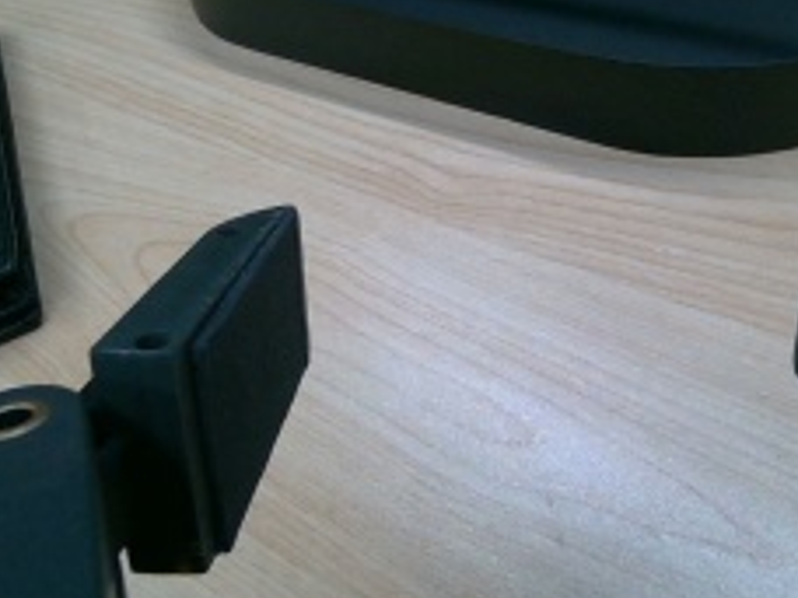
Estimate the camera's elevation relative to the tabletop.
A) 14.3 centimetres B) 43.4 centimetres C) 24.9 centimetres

A)

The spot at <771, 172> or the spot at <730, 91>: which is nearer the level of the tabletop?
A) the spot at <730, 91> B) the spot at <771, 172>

B)

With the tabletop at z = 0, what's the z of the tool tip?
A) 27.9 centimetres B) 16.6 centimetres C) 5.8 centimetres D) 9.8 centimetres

C)

